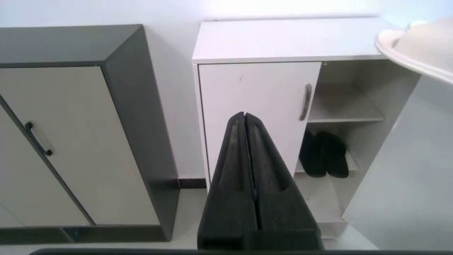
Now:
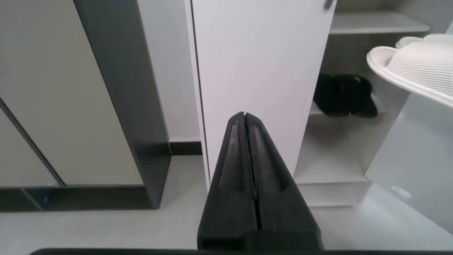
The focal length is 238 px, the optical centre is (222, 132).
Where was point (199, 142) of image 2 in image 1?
[204, 178]
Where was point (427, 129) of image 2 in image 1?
[384, 194]
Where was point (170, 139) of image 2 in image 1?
[179, 176]
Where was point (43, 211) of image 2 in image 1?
[74, 243]
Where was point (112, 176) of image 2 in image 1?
[134, 219]
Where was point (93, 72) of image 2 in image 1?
[127, 154]
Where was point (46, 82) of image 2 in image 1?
[90, 160]
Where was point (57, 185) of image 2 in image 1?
[89, 225]
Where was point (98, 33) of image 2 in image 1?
[132, 129]
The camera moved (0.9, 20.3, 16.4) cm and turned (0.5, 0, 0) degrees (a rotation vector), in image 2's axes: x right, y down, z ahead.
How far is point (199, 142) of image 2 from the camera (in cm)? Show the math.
In image 1: (204, 178)
Lens distortion: small
Without the rotation = (204, 178) rotated by (-0.5, 0, 0) degrees = (204, 180)
Shift in y = 180 - 142 = 38 px
Pixels from centre = 180 - 132 = 48 px
Depth = (focal length * move down - pixels from centre * move ahead) / shift = (238 * 20.3 - 48 * 16.4) / 38 = (4831.4 - 787.2) / 38 = 4044.2 / 38 = 106.4 cm
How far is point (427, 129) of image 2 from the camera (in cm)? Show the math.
In image 1: (384, 194)
Lens distortion: small
Without the rotation = (384, 194) rotated by (-0.5, 0, 0) degrees = (384, 196)
Shift in y = 196 - 129 = 67 px
Pixels from centre = 196 - 132 = 64 px
Depth = (focal length * move down - pixels from centre * move ahead) / shift = (238 * 20.3 - 64 * 16.4) / 67 = (4831.4 - 1049.6) / 67 = 3781.8 / 67 = 56.4 cm
